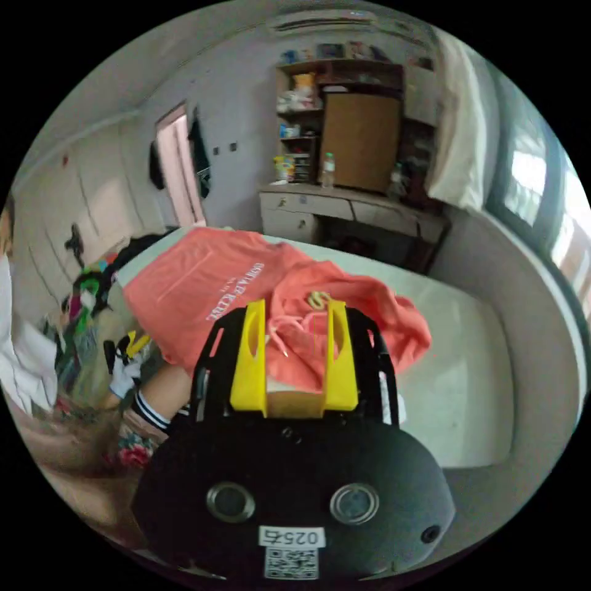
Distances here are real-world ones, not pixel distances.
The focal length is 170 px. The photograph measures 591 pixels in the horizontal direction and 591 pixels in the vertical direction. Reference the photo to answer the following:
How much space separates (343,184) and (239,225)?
1611 mm

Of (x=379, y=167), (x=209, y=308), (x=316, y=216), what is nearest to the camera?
(x=209, y=308)

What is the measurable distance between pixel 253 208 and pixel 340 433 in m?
2.305

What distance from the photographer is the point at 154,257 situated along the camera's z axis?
0.543 m

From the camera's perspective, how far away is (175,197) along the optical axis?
2.380 meters

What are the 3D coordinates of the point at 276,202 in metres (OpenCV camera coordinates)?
(-0.166, -0.752, 1.208)

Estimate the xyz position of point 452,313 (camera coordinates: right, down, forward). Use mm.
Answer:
(388, 32, 330)

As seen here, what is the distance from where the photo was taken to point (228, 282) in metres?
0.398

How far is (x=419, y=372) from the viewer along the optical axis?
0.246 meters

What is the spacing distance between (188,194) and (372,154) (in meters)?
3.245

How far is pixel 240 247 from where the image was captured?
522 millimetres

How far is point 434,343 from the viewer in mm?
281

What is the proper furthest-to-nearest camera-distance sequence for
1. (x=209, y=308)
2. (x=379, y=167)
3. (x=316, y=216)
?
(x=316, y=216) → (x=379, y=167) → (x=209, y=308)

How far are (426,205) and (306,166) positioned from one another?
103.8cm

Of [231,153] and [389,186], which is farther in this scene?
[231,153]

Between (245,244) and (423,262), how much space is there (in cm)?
121.1

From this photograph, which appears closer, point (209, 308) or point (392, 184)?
point (209, 308)

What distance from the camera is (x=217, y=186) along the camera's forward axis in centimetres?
187.9

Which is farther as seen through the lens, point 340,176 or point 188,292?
point 340,176

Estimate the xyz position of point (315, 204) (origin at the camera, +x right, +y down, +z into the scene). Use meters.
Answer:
(0.125, -0.674, 1.102)

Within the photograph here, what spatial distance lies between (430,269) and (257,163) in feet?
6.397

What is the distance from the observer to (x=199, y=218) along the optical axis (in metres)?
2.954

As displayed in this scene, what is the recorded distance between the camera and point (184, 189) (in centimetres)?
244.7
